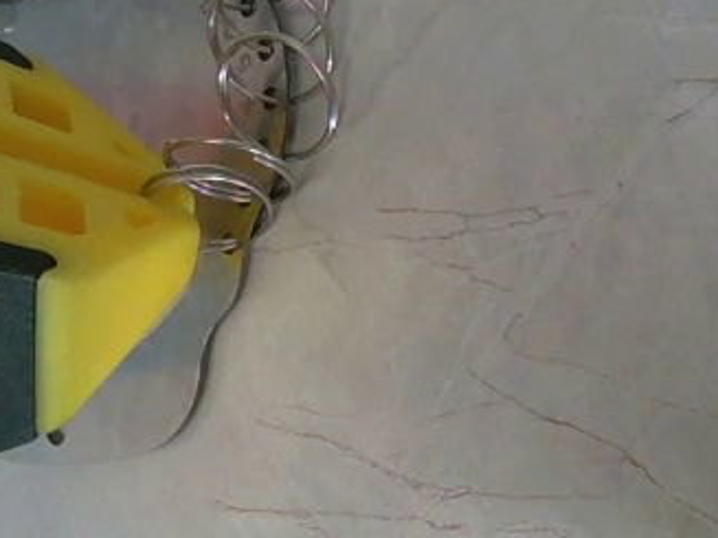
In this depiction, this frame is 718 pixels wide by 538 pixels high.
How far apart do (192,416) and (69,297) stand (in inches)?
2.30

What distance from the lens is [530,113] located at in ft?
0.408

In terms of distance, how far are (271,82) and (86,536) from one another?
0.116 metres

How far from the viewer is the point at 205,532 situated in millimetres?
175

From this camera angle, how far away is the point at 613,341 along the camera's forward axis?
0.378ft

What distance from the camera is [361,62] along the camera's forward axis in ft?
0.480

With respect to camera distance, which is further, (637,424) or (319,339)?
(319,339)

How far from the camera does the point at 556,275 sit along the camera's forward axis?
0.121 metres

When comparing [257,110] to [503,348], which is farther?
[257,110]

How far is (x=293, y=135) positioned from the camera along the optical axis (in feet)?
0.516

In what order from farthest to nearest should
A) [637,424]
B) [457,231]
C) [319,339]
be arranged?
[319,339], [457,231], [637,424]

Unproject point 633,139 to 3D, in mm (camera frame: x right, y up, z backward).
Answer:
(37, 17, -113)

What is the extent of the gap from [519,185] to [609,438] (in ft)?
0.127

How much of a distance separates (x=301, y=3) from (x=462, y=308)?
0.207ft

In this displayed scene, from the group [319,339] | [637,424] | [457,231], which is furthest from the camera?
[319,339]

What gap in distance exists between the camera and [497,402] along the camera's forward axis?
12.8cm

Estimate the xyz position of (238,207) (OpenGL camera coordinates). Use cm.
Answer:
(-2.2, 1.1, -16.4)

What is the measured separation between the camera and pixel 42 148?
0.145 m

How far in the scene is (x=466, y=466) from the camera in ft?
0.433

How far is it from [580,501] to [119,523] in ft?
0.382

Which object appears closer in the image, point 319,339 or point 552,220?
point 552,220

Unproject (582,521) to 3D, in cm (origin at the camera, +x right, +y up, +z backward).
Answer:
(3.2, -3.6, -11.8)

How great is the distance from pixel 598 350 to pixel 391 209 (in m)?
0.043
